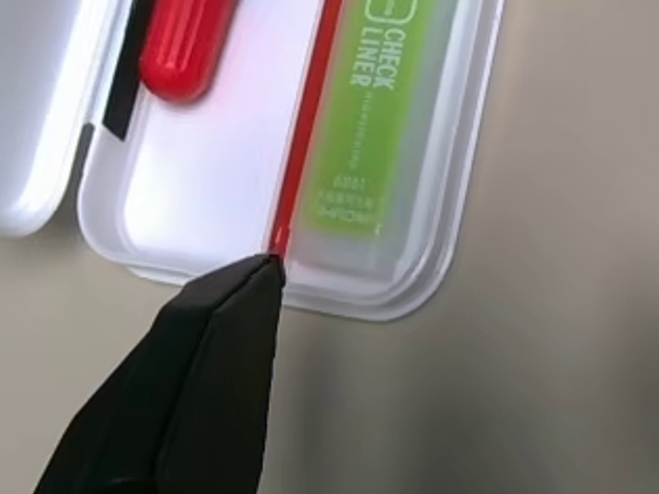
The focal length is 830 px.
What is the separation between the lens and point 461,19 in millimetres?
193

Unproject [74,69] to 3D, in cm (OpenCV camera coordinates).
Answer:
(-5.6, -4.0, 19.5)

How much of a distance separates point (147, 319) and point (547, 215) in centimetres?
9.5

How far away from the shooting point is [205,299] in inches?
4.13

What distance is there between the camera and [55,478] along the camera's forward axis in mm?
82

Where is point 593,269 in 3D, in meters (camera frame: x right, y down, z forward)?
(0.057, 0.005, 0.173)

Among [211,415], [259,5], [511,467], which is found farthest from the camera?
[259,5]

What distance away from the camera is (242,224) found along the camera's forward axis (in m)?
0.20

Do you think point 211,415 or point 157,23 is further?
point 157,23

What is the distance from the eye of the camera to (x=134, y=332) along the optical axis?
19.9 centimetres

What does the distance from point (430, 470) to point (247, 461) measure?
7.5cm

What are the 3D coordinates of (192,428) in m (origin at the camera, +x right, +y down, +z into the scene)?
(-0.014, 0.019, 0.090)

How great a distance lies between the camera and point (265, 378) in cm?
11.9

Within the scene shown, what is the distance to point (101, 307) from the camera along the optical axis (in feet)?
0.66

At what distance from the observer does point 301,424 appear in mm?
184

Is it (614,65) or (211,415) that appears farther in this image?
(614,65)

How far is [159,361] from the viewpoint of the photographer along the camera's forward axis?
0.09 m

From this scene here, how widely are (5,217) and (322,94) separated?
2.81 inches

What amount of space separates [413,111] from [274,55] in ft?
0.13

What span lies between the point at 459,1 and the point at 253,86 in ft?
0.17

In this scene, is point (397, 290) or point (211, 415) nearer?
point (211, 415)

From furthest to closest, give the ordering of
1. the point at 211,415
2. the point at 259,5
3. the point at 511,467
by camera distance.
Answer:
the point at 259,5
the point at 511,467
the point at 211,415

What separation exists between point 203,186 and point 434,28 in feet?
0.21
